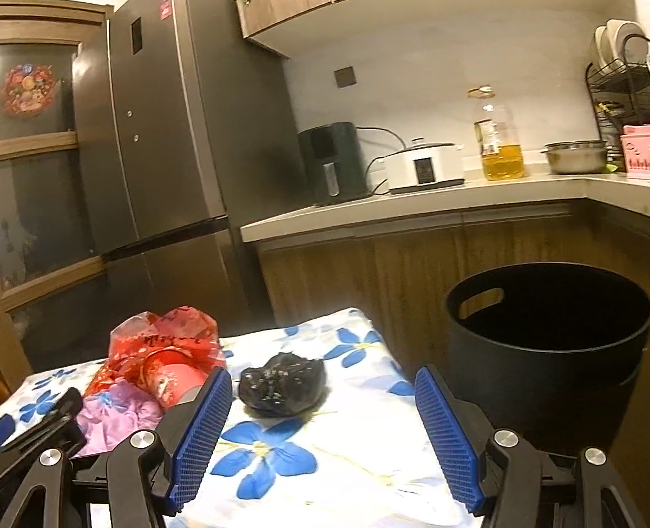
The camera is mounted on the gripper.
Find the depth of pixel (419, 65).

Seen from the camera, pixel (419, 65) lies at a depth of 46.3 inches.

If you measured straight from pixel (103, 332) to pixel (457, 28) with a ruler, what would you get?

Pixel (457, 28) lies at a distance from pixel (103, 332) of about 78.7 inches.

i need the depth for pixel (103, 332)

In this image, the depth of pixel (103, 332) is roughly 47.9 inches.

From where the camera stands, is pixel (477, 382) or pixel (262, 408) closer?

From the camera's viewpoint, the closer of pixel (477, 382) and pixel (262, 408) is pixel (477, 382).

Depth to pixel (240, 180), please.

The range from the camera to pixel (240, 180) is 40.6 inches.

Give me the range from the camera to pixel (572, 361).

Pixel (572, 361) appears at a camera distance of 6.8 inches.

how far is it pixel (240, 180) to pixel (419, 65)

Between pixel (240, 180) and pixel (419, 65), the distance is 34.6 inches.

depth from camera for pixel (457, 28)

Seen from the camera, pixel (457, 28) lies at a depth of 41.7 inches.

